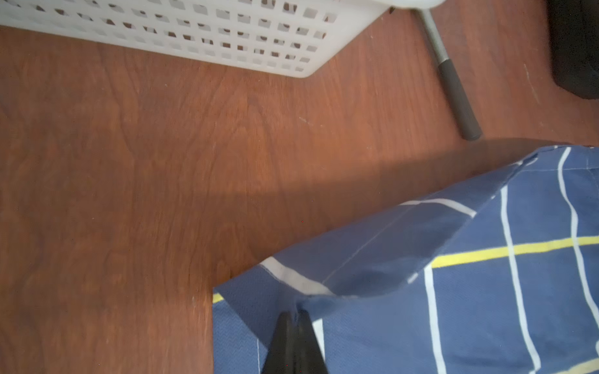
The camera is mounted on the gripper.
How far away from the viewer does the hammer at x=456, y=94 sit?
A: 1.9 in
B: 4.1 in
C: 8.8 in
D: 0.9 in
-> C
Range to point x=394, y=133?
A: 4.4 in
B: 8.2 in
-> B
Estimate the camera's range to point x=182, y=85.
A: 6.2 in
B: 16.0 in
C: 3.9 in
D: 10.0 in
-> A
